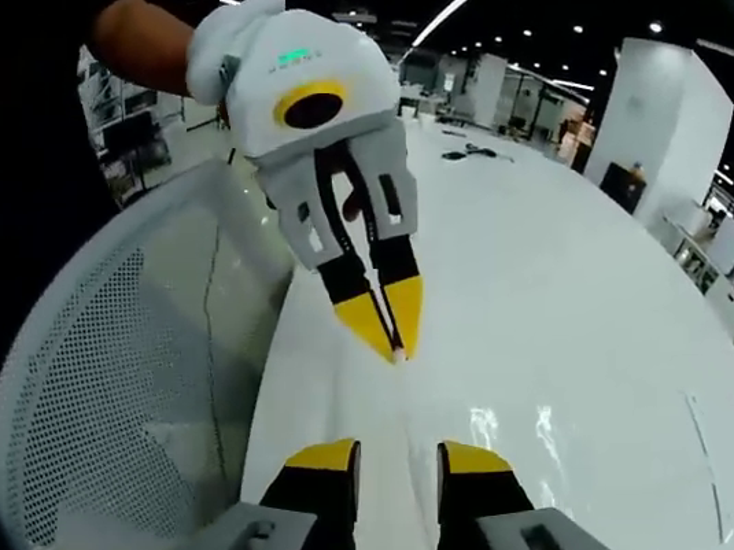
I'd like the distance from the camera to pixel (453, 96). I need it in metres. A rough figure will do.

4.46 metres.

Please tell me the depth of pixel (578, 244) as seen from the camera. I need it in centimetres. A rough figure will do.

49 centimetres.

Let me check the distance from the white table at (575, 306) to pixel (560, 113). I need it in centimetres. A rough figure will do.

602 centimetres.

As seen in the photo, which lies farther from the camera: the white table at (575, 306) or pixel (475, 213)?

Pixel (475, 213).

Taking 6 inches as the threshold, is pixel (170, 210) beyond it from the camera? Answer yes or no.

Yes.

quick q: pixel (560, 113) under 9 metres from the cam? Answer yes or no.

Yes.

